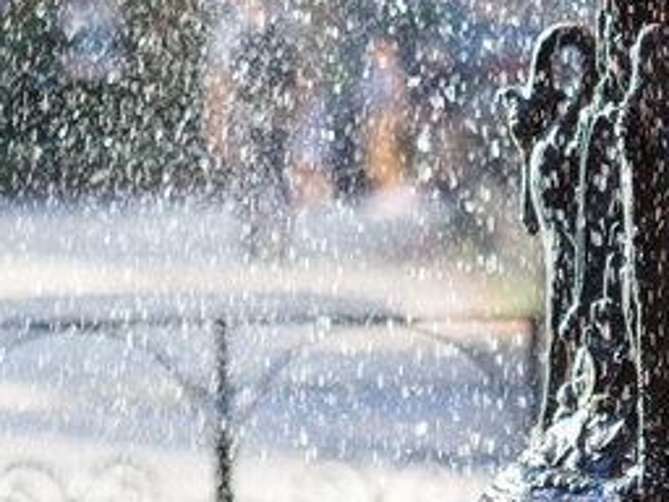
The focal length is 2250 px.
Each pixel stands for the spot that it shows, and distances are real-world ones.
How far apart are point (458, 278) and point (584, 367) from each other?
10.7 m

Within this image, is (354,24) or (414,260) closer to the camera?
(414,260)

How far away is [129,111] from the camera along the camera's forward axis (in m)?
25.2

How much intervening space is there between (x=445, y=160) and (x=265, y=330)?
784 centimetres

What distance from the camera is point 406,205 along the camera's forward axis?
20.0 meters

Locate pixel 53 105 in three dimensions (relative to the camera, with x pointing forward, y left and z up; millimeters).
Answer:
(24073, 3018, 1557)

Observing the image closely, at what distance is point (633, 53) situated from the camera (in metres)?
3.59

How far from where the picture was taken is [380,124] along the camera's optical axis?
21.0 m

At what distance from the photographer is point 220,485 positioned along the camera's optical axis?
6.23m

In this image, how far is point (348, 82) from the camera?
22.0 meters

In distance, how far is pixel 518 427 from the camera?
8486 mm

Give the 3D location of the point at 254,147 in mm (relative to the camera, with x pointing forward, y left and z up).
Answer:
(19958, 709, 918)

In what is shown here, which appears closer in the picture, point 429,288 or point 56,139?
point 429,288

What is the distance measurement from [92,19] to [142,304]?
12.1 m

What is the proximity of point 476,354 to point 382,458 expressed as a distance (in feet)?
6.43

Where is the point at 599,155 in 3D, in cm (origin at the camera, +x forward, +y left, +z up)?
(369, -44, 16)

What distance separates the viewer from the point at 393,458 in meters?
9.12

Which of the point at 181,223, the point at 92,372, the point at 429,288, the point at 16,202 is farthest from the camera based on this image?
the point at 16,202

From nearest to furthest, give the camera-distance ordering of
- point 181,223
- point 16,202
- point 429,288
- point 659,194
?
point 659,194 → point 429,288 → point 181,223 → point 16,202

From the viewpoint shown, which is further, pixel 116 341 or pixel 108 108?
pixel 108 108

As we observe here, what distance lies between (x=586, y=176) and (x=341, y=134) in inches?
707

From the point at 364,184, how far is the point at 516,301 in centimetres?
938

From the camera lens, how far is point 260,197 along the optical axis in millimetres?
17353
